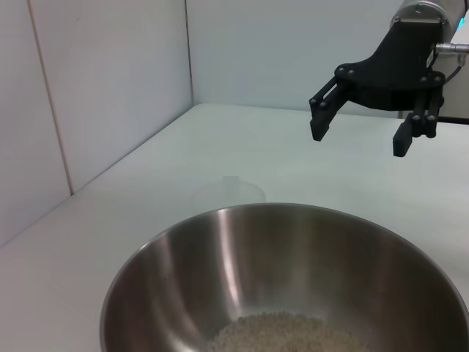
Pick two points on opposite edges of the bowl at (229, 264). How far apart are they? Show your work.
Physical size ~ 22.0 cm
Edge pixels: (116, 277), (447, 277)
Apparent size = 447 - 116 = 331 px
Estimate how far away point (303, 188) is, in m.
0.574
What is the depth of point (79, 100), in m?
0.567
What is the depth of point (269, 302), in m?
0.386
